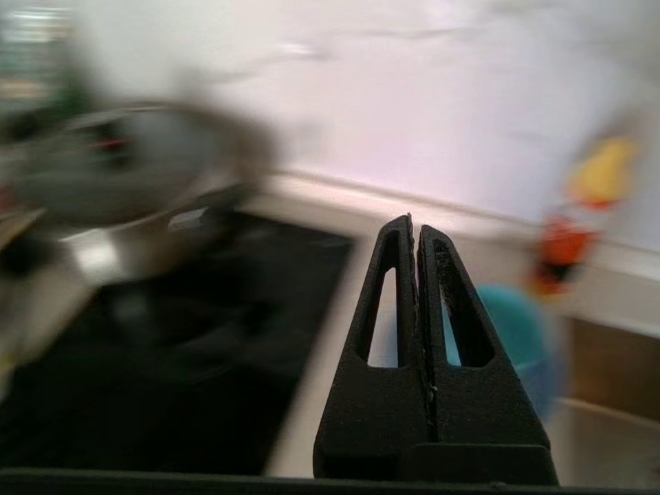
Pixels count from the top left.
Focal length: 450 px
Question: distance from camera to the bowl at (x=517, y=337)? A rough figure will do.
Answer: Approx. 19 in.

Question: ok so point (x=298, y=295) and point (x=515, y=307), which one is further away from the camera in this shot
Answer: Point (x=298, y=295).

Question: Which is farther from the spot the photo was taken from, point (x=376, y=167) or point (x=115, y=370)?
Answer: Point (x=376, y=167).

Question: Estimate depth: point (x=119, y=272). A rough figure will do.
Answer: Approx. 22 in.

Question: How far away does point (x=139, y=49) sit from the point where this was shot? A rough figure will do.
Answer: Approx. 24 in.

